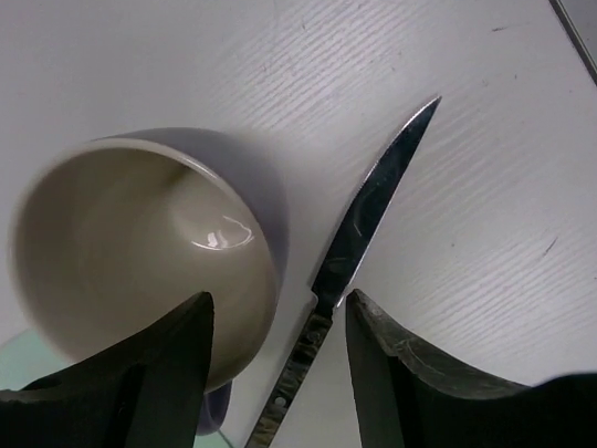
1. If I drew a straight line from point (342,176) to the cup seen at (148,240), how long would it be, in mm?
about 98 mm
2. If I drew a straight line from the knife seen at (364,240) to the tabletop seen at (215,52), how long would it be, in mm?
about 119 mm
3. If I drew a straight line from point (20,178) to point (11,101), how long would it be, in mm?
about 41 mm
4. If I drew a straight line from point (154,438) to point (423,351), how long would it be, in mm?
about 57 mm
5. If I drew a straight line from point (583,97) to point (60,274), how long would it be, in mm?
about 234 mm
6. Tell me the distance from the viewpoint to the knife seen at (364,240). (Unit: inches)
about 8.9 in
